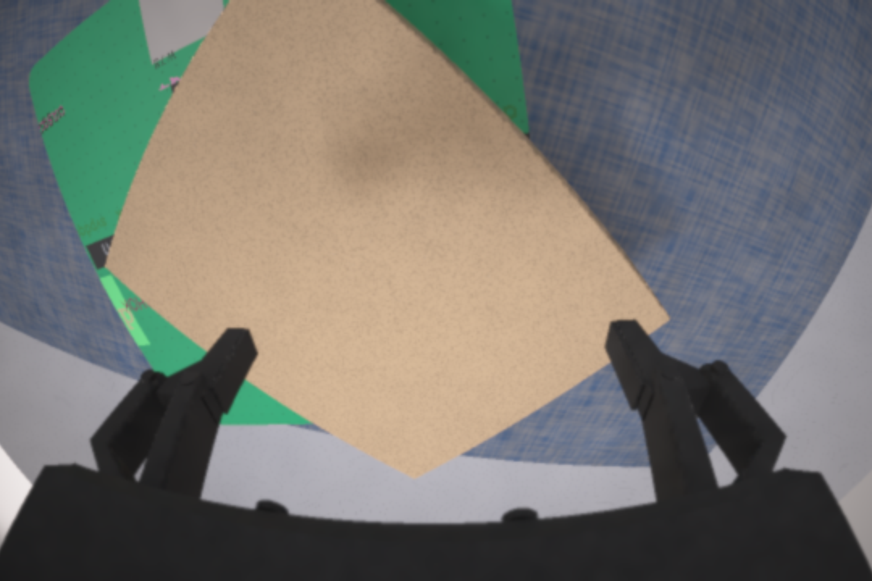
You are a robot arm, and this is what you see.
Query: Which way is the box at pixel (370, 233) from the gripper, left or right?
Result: left
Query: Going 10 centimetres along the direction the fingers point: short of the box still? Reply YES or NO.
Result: NO
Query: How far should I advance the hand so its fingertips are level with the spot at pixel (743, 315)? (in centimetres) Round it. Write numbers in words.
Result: thirteen centimetres
